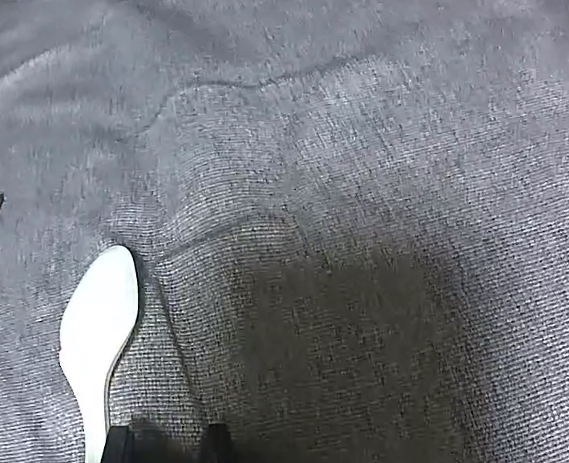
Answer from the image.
### Would you say the spot at pixel (307, 387) is behind the spot at pixel (7, 169), depth-wise, from the camera's view? Answer yes or no.
No.

### Is it the spot at pixel (292, 95) or the spot at pixel (512, 270) that's farther from the camera?
The spot at pixel (292, 95).

### What's the depth of the spot at pixel (208, 376) in this frame in inches? Round it.
~5 inches.

### How far is the spot at pixel (340, 376) from where the picture was taken in inches? Round it.
~5 inches.

### Please tell me the depth of the spot at pixel (385, 370) as seen from the camera. Measure in inches. Round it.
~5 inches.

### Can you measure the spot at pixel (292, 95) to the spot at pixel (7, 169) in inches? Round it.
~6 inches.

